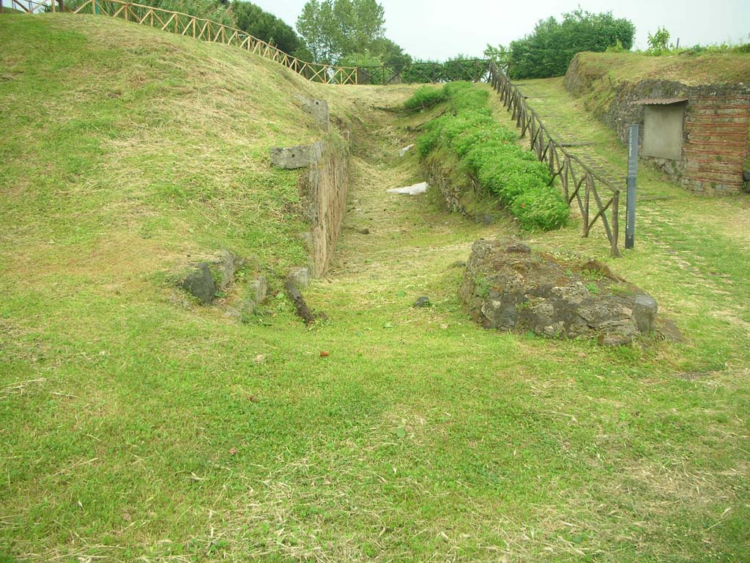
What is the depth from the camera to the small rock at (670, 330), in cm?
663.7
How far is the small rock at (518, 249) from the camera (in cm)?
779.3
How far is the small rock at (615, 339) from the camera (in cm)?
632.0
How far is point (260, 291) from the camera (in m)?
7.934
